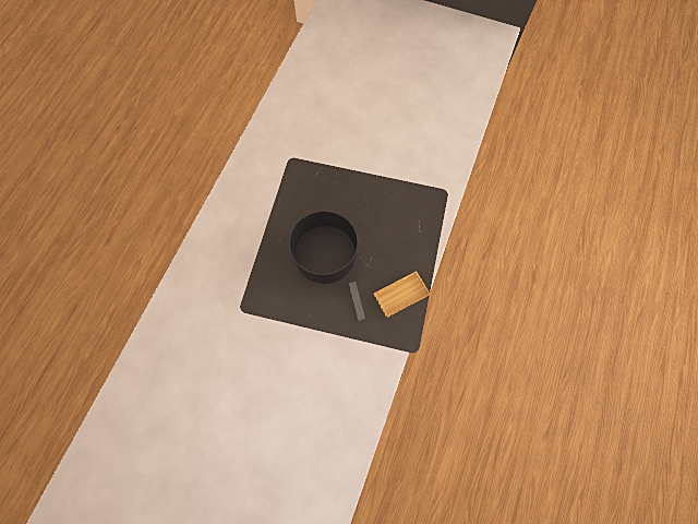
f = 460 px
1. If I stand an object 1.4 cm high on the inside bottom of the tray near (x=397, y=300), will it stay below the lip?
no
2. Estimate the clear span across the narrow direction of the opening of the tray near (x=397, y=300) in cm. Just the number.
5.0
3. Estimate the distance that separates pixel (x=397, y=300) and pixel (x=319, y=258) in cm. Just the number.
18.5
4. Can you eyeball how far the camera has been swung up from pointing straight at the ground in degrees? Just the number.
20
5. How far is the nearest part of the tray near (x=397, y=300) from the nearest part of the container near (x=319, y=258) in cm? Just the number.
6.8
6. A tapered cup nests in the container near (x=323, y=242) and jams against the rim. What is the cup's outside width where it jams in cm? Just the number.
13.3
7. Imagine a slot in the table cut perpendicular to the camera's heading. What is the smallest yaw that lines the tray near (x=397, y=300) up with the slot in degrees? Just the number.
28
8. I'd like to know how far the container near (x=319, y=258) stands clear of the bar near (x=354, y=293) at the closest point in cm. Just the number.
1.7
